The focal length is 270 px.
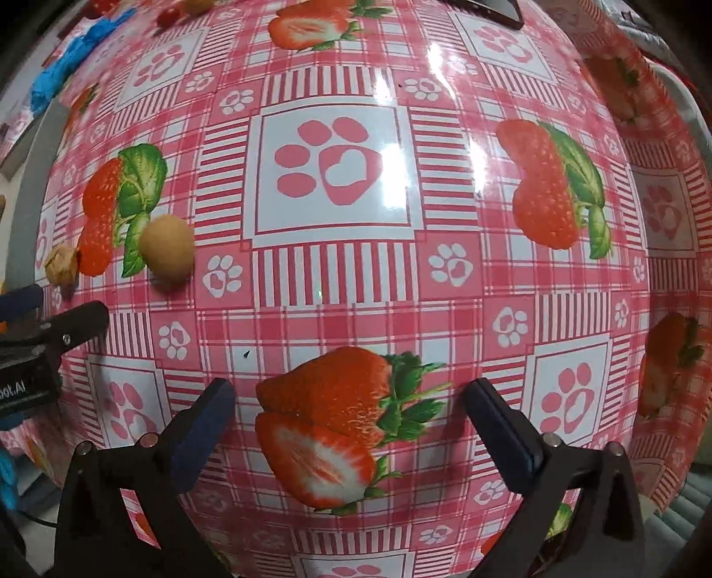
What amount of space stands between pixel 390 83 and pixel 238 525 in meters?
0.21

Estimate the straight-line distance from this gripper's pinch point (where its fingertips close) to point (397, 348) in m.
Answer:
0.05

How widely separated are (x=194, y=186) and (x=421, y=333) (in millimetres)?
103

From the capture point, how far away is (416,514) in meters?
0.09

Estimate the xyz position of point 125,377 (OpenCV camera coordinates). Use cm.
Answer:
(-10.3, 3.4, 9.2)

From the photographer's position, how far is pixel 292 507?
9.3 centimetres

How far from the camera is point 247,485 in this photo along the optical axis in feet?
0.30

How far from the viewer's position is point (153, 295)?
9.0 cm

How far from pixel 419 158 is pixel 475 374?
8.2 cm

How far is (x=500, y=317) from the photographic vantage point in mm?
90

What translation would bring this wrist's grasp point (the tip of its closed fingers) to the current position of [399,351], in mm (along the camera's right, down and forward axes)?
(16, -20, -39)

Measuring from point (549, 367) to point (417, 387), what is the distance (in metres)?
0.06

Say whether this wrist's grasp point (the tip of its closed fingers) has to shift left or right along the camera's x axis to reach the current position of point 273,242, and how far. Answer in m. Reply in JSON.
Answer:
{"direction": "left", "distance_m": 0.027}

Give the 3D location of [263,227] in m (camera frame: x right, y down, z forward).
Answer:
(-0.030, -0.026, 0.089)

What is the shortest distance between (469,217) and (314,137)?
0.210 ft

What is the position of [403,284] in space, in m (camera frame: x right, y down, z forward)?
(0.018, -0.006, 0.090)

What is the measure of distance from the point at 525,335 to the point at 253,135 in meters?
0.13

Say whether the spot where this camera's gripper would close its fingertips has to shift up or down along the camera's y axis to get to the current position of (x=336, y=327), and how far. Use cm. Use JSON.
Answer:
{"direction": "up", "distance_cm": 2.8}

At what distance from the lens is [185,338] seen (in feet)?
0.30

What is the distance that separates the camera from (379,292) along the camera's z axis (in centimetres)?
9.0

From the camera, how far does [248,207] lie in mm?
89

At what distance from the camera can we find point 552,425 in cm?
9.1
